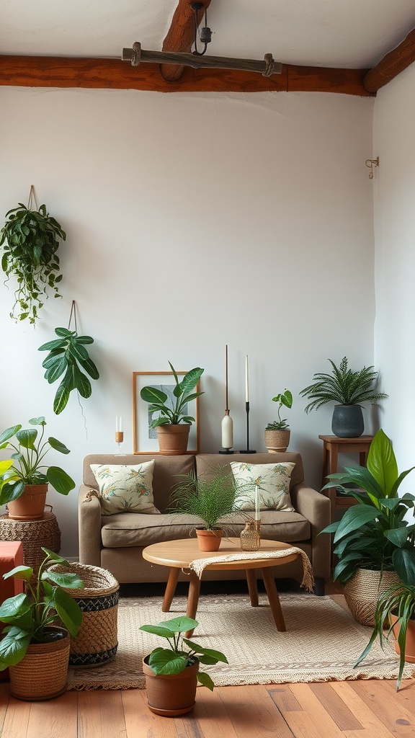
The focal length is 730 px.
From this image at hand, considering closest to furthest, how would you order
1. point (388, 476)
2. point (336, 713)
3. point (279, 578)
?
point (336, 713)
point (388, 476)
point (279, 578)

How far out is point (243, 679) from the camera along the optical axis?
3139 millimetres

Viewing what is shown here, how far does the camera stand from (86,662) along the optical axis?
327 centimetres

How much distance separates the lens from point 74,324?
16.9 feet

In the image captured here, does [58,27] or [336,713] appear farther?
[58,27]

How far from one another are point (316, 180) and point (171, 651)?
364 centimetres

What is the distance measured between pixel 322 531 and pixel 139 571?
111cm

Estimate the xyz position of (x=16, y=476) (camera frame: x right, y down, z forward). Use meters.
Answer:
(-1.17, 0.66, 4.50)

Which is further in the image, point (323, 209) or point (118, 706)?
point (323, 209)

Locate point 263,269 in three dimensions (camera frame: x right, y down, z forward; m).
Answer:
(0.41, -0.73, 5.31)

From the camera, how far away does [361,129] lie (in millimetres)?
5410

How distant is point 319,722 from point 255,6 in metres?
3.79

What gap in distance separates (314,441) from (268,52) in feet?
8.99

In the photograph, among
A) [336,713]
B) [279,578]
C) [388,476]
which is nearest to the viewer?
[336,713]

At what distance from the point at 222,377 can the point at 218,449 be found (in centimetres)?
52

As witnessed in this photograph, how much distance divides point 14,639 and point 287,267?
330 cm

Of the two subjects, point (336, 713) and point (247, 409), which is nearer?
point (336, 713)

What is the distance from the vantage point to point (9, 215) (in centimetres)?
505

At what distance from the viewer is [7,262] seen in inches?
193

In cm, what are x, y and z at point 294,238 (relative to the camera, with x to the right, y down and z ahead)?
(63, -95, 534)

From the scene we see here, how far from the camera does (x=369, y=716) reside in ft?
9.27

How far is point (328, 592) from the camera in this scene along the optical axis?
4465 mm

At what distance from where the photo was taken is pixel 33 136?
5086mm
